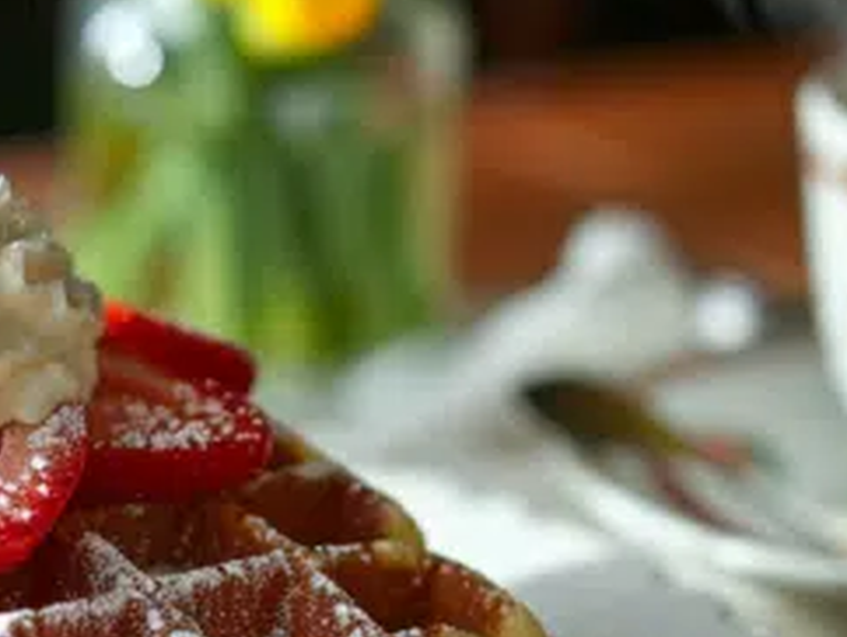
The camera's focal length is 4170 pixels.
<question>Kindly provide the distance between the silver spoon located at <789, 505> and the glass vase located at <260, 159>.
A. 13.4 centimetres B. 25.5 centimetres</question>
<answer>A</answer>
